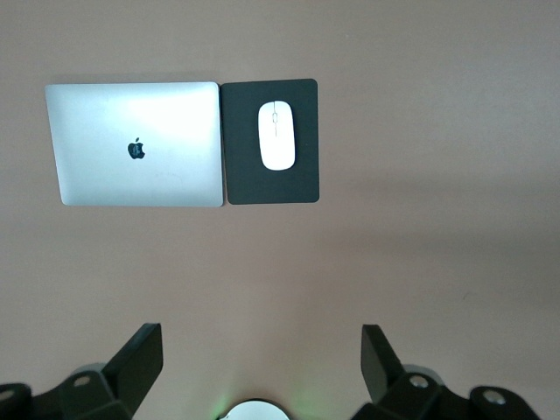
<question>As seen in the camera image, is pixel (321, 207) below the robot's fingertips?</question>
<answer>No.</answer>
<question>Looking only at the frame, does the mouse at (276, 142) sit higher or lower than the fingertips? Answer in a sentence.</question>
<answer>In the frame, the mouse at (276, 142) appears higher than the fingertips.</answer>
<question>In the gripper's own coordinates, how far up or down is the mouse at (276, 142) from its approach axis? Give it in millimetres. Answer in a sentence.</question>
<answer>It's 147 mm up.</answer>
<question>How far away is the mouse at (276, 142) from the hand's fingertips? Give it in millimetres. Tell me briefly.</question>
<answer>Around 448 mm, I'd say.</answer>
